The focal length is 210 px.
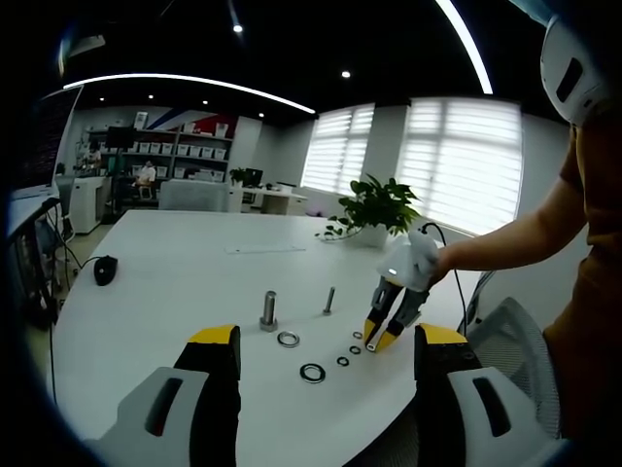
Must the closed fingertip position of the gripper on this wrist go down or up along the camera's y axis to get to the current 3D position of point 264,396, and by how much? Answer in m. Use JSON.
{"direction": "down", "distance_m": 0.130}

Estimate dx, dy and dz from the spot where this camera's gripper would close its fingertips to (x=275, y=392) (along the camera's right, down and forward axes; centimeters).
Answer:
(-6.0, 12.9, 7.9)

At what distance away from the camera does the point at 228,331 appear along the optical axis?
97 mm

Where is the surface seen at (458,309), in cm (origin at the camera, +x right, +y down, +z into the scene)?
(40.7, 21.4, 49.0)

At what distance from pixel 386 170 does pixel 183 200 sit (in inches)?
111.78

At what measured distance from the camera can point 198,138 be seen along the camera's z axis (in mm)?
4104

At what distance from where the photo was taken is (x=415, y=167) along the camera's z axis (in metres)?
2.641

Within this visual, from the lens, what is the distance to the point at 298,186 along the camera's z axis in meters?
4.886

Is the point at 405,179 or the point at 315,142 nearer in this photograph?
the point at 405,179

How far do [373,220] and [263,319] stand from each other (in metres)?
0.793

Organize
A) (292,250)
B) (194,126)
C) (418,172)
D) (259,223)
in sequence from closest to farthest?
(292,250), (259,223), (418,172), (194,126)

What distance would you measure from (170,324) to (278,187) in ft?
13.396

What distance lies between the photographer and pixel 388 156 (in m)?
2.957

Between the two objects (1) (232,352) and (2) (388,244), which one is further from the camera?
(2) (388,244)

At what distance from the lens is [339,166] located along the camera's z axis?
3913 millimetres

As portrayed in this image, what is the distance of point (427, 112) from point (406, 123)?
396 mm

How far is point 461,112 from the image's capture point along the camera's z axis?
1983 mm

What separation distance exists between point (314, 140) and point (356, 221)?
425.1 cm

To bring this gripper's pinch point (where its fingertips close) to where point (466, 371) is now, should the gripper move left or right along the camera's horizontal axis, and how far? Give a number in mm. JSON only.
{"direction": "right", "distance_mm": 54}

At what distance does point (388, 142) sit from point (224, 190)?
9.113 ft

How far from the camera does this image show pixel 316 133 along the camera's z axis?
179.06 inches

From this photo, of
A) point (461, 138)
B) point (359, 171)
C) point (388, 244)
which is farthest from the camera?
point (359, 171)

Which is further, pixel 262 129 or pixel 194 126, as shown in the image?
pixel 262 129

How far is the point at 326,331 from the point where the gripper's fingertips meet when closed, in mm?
248

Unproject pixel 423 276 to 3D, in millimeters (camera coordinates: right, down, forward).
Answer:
(127, 48, 233)

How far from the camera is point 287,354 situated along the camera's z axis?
265 millimetres

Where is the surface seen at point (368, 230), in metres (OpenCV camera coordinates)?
(0.236, -0.041, 1.016)
